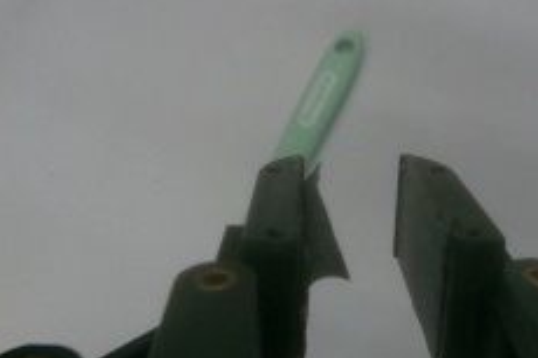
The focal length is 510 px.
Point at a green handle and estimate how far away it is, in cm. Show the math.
Location: (321, 99)
Opposite edges: (305, 89), (341, 107)
Span in the image = sqrt((341 - 305)**2 + (107 - 89)**2) = 40 px
Actual span ~ 1.6 cm
Depth = focal length * actual span / span in the image = 510 * 1.6 / 40 = 20.4 cm
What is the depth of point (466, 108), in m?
0.19
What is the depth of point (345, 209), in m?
0.19
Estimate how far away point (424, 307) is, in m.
0.09
